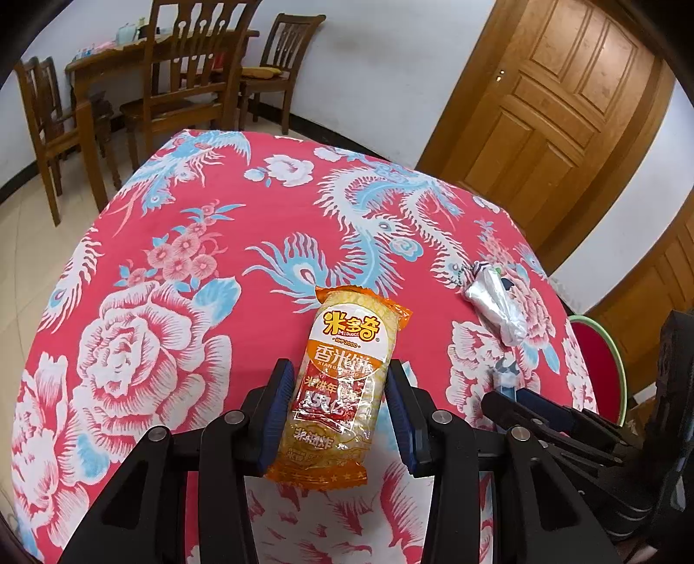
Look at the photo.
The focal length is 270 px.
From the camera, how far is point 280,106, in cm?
155.6 cm.
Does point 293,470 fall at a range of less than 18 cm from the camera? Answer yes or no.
Yes.
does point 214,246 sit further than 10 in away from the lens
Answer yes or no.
No.
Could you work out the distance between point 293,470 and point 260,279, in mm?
126 mm.
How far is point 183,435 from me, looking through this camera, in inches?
2.7 in.
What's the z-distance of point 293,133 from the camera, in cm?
161.9 cm.
